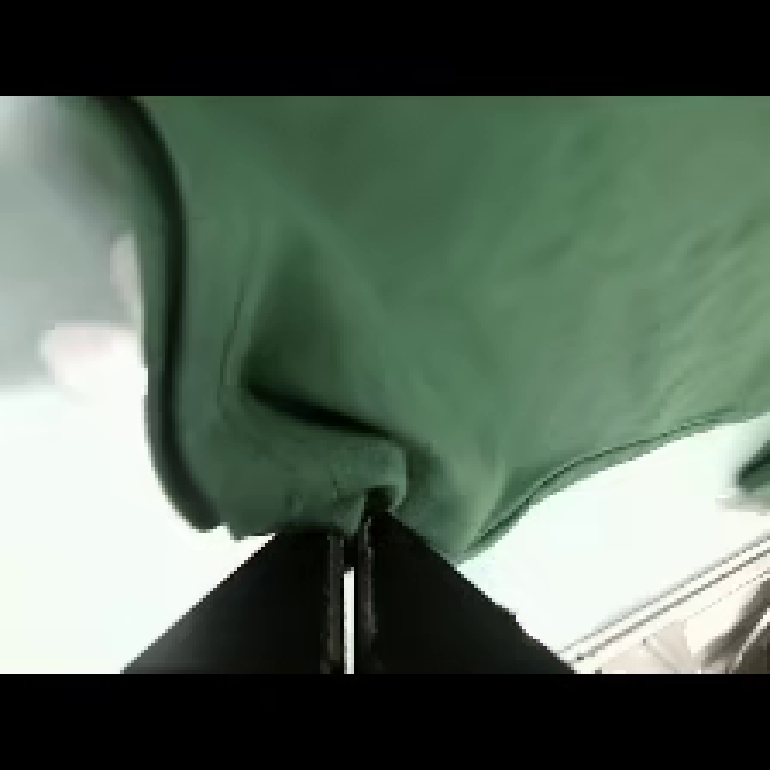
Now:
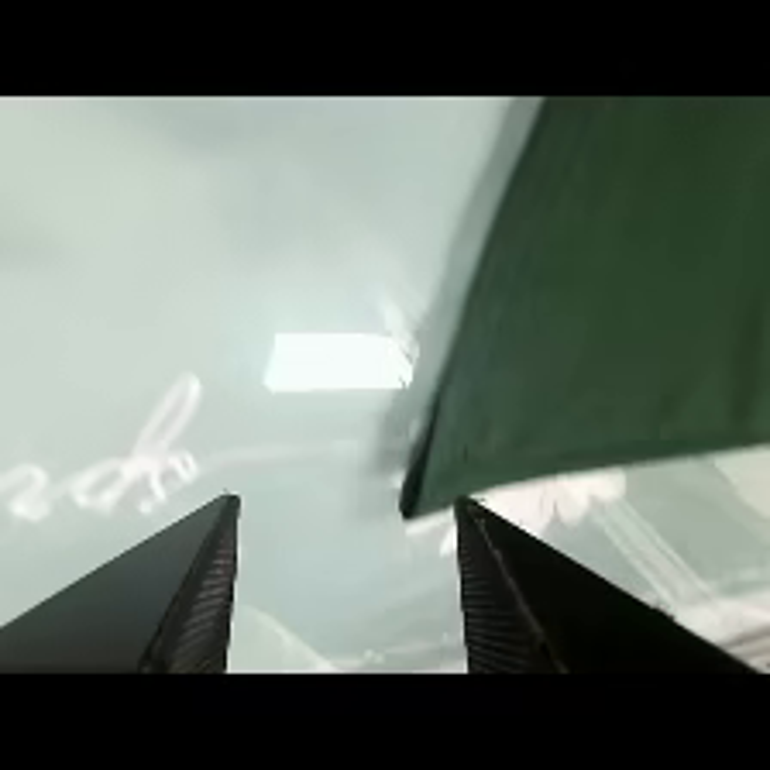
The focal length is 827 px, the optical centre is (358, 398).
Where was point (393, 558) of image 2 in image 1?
[89, 608]
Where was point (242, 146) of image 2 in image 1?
out of view
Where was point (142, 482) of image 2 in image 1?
out of view
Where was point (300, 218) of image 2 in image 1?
out of view
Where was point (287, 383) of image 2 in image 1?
out of view
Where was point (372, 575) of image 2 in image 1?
[62, 638]
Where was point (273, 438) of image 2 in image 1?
out of view
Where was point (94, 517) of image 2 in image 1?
out of view
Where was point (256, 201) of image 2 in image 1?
out of view
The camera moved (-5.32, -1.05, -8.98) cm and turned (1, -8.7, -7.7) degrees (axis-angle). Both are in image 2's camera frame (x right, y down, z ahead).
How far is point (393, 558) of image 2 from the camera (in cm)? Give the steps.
Same point in image 1: (89, 608)
Lens distortion: small
With the camera's turn undone = (89, 608) rotated by (-1, 8.7, 7.7) degrees = (196, 586)
Disparity in x = 196 - 393 = -197 px
Pixels from centre = 196 - 358 = -162 px
Depth = (focal length * move right - pixels from centre * move ahead) / disparity = (827 * (-5.32) - (-162) * (-8.98)) / (-197) = (-4399.64 - 1454.76) / (-197) = -5854.4 / (-197) = 29.7 cm
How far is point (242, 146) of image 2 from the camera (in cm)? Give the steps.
Same point in image 1: out of view, so can't triangulate
Estimated depth ~ 18.3 cm
